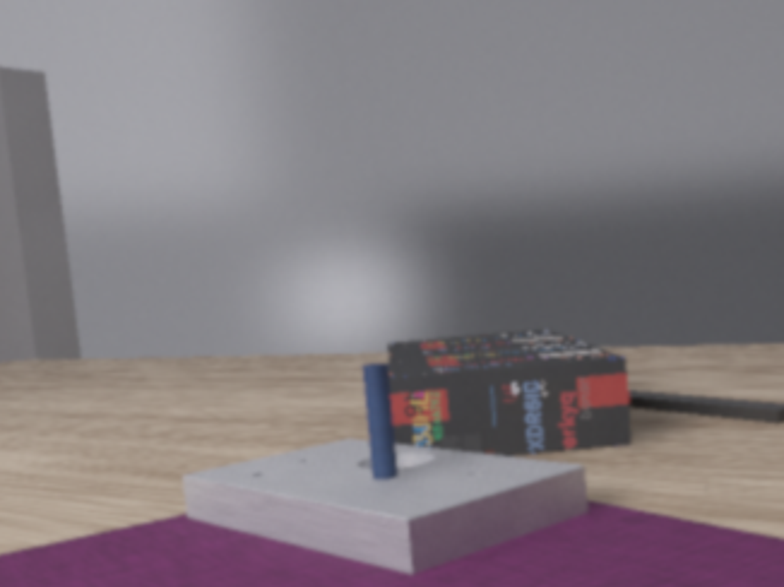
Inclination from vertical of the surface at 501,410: 0 degrees
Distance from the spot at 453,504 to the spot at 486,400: 7 in
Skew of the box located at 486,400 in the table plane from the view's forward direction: 0 degrees
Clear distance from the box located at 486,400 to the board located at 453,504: 1 in
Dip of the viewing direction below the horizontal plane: 1 degree
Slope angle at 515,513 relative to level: 90 degrees
